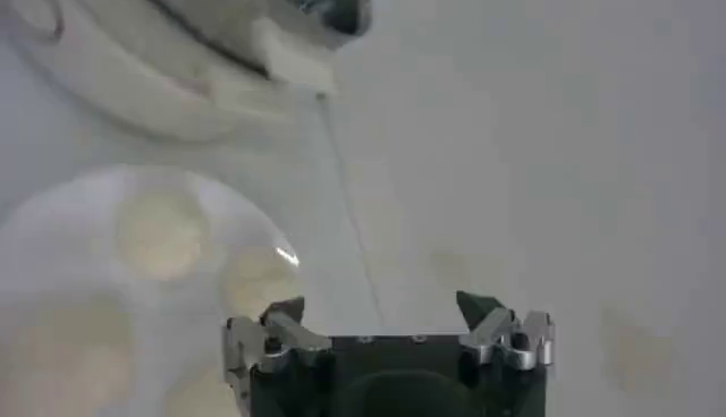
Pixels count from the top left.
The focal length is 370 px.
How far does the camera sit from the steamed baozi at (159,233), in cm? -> 35.1
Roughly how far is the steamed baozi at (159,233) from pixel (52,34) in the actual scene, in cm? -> 18.8
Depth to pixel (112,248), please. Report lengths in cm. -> 31.4
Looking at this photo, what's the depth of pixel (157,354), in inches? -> 12.0
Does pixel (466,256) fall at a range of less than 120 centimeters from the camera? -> yes
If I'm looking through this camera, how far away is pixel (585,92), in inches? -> 18.1
